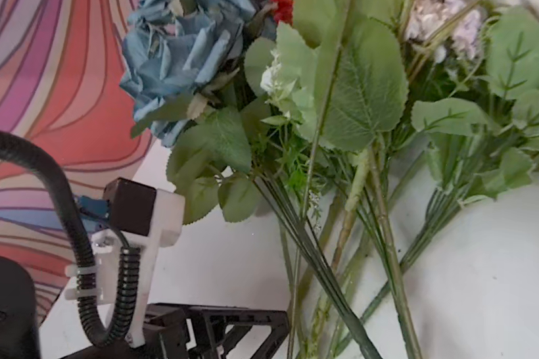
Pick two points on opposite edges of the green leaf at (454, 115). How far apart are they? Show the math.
Real size ≈ 4.4 cm
Edge pixels: (412, 111), (487, 119)
Size in the image = √((487 − 412)² + (119 − 111)²) = 75 px
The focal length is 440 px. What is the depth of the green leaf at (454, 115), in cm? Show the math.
Distance = focal length × real size ÷ size in the image = 440 × 4.4 ÷ 75 = 25.8 cm
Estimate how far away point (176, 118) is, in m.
0.31
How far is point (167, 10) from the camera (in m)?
0.33
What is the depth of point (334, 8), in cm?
29.9
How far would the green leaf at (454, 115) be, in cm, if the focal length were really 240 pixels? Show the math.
Distance = focal length × real size ÷ size in the image = 240 × 4.4 ÷ 75 = 14.1 cm
